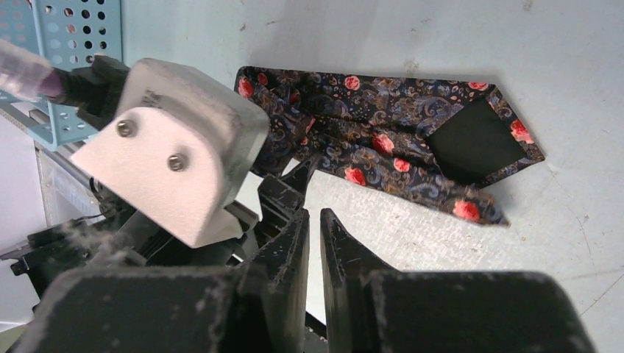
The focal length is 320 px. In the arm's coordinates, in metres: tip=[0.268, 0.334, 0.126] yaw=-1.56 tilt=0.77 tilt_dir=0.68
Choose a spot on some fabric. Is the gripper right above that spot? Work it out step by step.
Fabric: at (386, 125)
Where the gripper would land: (389, 162)
Error right in the picture ≈ -0.006 m
Error up in the picture ≈ 0.026 m
Picture right, in the arm's axes = (cos(yaw), sin(yaw)) = (cos(-1.56), sin(-1.56)) = (0.011, -1.000)
Picture up, in the arm's axes = (-sin(yaw), cos(yaw)) = (1.000, 0.011)
Move = error right · picture right + error up · picture up = -0.006 · (0.011, -1.000) + 0.026 · (1.000, 0.011) = (0.026, 0.006) m
Goal = tip + move = (0.268, 0.334) + (0.026, 0.006) = (0.294, 0.340) m
Distance to move = √(0.026² + 0.006²) = 0.027 m
Lined up (within 0.02 m)? 0.027 ≥ 0.02, so no
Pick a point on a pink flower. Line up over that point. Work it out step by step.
Pink flower: at (521, 134)
Where the gripper would land: (389, 162)
Error right in the picture ≈ 0.080 m
Error up in the picture ≈ 0.026 m
Picture right, in the arm's axes = (cos(yaw), sin(yaw)) = (cos(-1.56), sin(-1.56)) = (0.011, -1.000)
Picture up, in the arm's axes = (-sin(yaw), cos(yaw)) = (1.000, 0.011)
Move = error right · picture right + error up · picture up = 0.080 · (0.011, -1.000) + 0.026 · (1.000, 0.011) = (0.027, -0.080) m
Goal = tip + move = (0.268, 0.334) + (0.027, -0.080) = (0.295, 0.254) m
Distance to move = √(0.027² + (-0.080)²) = 0.084 m
Lined up before moving (within 0.02 m)? 0.084 ≥ 0.02, so no
